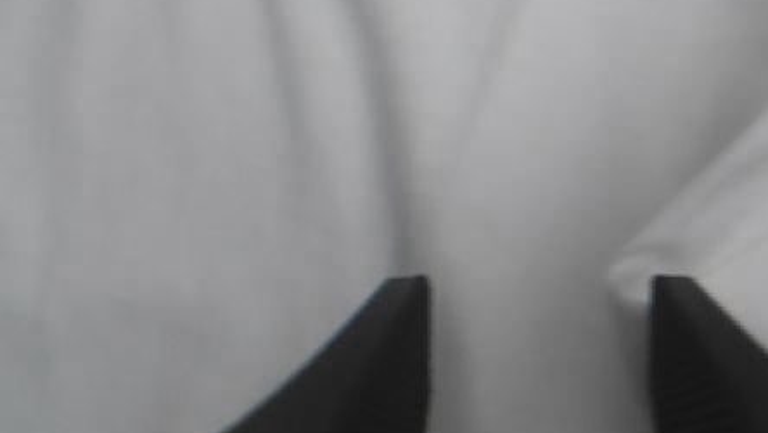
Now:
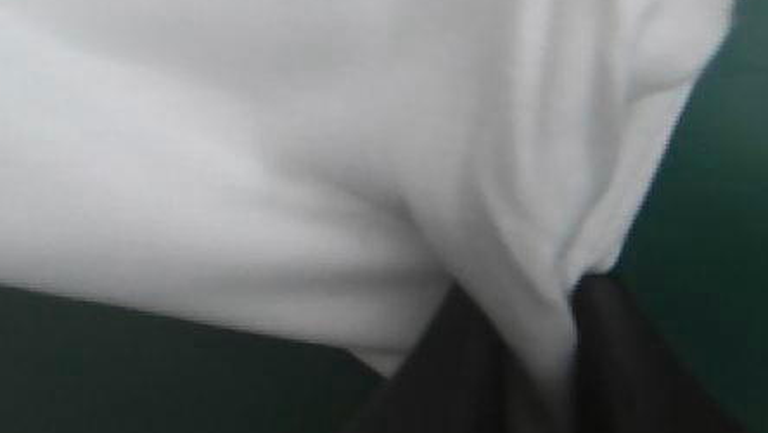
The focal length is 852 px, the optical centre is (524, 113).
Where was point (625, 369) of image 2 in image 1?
on the gripper
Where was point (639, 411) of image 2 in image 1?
on the gripper
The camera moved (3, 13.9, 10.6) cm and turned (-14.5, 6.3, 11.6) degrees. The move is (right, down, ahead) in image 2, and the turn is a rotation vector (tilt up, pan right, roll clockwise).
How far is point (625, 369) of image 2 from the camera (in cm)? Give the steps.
In image 1: it moves with the camera, so can't triangulate
Depth ≈ 9.1 cm
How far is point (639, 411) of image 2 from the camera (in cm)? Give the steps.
In image 1: it moves with the camera, so can't triangulate
Depth ≈ 8.3 cm
